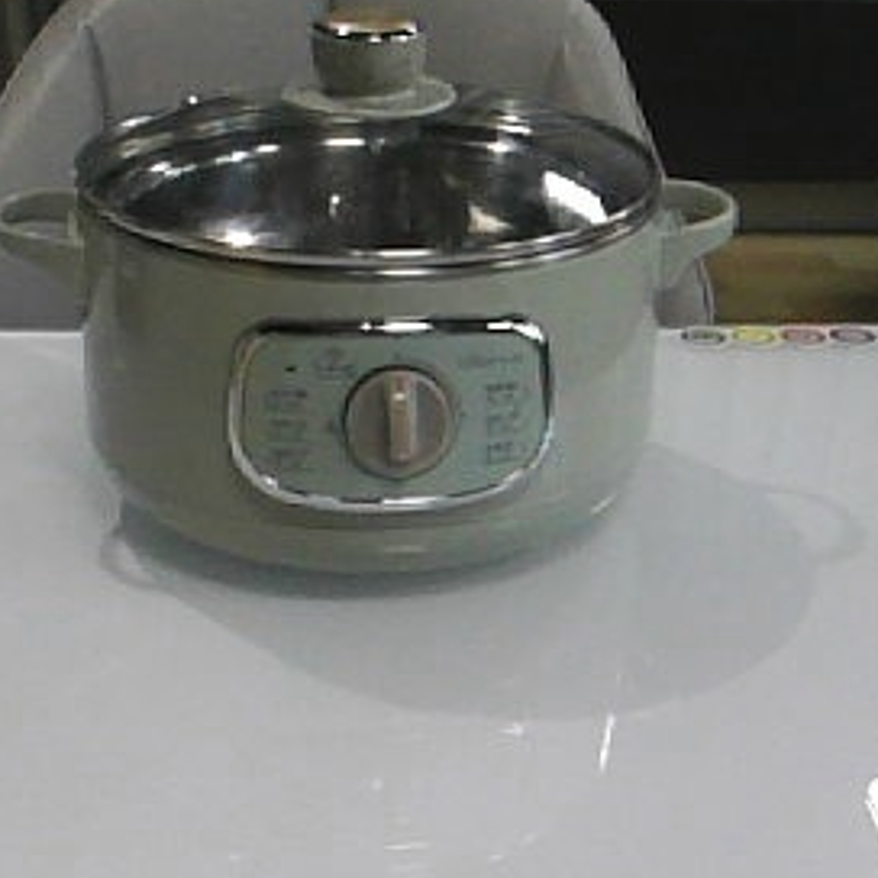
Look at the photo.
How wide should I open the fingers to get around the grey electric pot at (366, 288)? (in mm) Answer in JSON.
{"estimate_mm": 255}

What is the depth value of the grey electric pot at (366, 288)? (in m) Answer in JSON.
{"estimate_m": 0.563}

